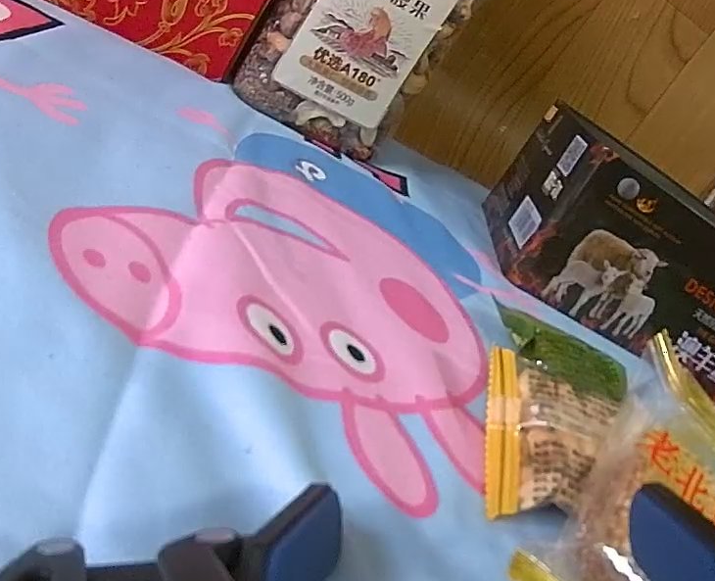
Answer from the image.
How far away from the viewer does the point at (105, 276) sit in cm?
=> 20 cm
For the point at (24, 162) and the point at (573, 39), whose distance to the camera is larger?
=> the point at (573, 39)
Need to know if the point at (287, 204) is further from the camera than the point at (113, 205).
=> yes
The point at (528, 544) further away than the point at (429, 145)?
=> no
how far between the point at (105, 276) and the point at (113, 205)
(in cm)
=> 4 cm
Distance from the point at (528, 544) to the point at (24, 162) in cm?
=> 20 cm
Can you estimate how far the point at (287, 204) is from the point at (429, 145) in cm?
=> 26 cm
